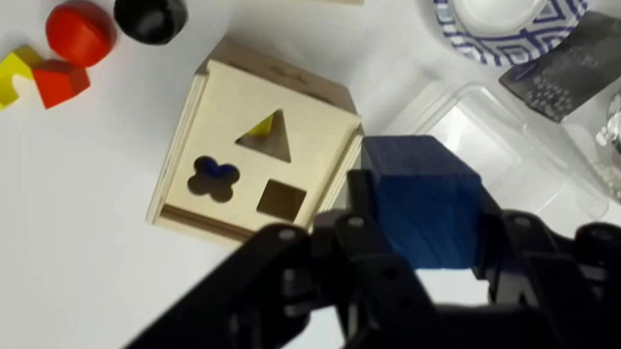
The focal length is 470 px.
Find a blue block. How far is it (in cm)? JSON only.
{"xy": [426, 183], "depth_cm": 14.7}
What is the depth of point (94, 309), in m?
0.607
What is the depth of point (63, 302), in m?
0.600
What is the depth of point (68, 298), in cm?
59.7
